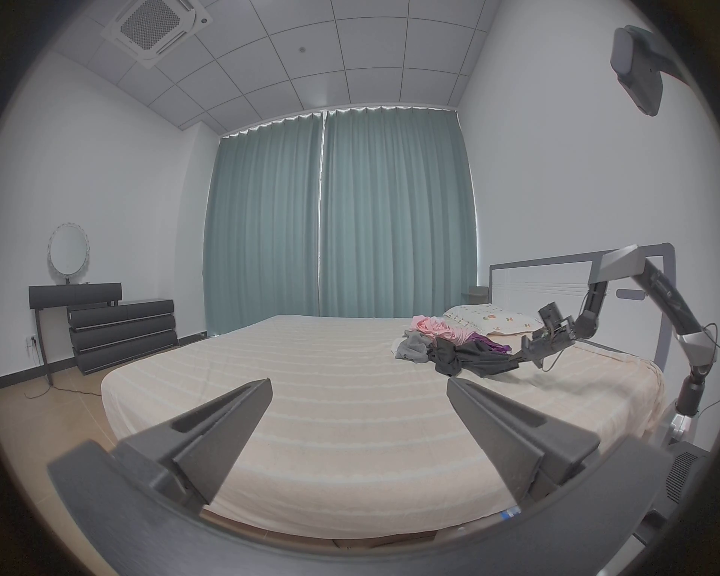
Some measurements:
Taking depth into account, what's the distance between the spot at x=250, y=189 and the spot at x=207, y=223?
0.78 m
Report the depth value at the spot at x=276, y=259.
2.05 m
Distance, the spot at x=215, y=182 to the spot at x=275, y=203?
1.14 m
What's the depth of the spot at x=215, y=182 in this frame?
2.10 m
Estimate the distance between the camera and the spot at x=276, y=235.
2.04 m
Are the camera and the spot at x=275, y=203 separated by more than 1 m?
Yes
Give the 3D distance separating the spot at x=276, y=235 and the spot at x=250, y=138.
1.57 m
What's the camera's distance to the spot at x=250, y=189?
2.05 m
